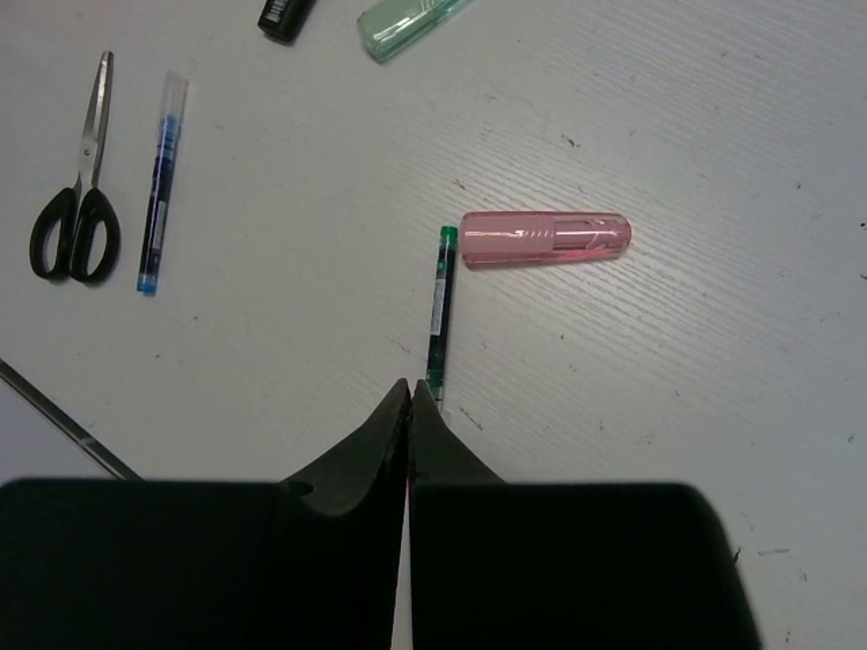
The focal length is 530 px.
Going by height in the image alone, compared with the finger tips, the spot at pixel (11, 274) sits higher.
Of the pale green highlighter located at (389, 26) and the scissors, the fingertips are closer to the pale green highlighter.
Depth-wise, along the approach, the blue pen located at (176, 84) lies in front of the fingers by 10.1 inches.
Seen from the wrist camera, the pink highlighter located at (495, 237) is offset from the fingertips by 1.4 inches right.
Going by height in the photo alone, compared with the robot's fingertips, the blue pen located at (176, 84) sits higher.
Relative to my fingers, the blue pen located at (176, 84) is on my left.
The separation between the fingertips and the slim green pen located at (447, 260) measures 5.7 inches.
